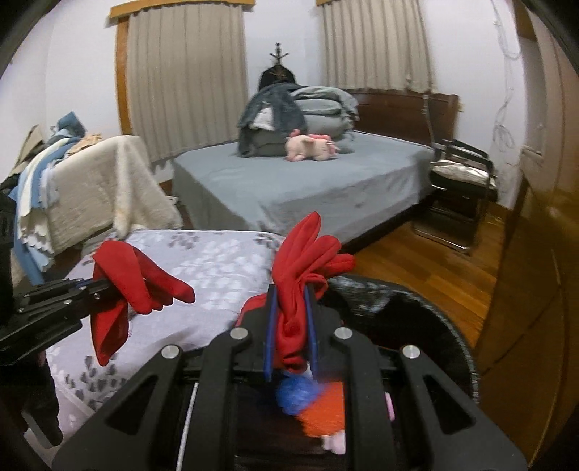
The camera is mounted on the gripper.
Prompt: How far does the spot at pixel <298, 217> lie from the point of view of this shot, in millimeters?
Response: 849 mm

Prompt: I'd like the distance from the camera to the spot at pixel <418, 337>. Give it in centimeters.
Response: 27.1 cm

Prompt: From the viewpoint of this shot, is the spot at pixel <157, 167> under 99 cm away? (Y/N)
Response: N

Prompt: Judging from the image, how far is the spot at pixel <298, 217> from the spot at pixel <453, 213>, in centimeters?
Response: 146.8 cm

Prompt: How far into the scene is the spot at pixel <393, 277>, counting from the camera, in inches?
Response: 41.2 in

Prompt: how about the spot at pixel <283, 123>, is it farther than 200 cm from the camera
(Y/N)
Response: N

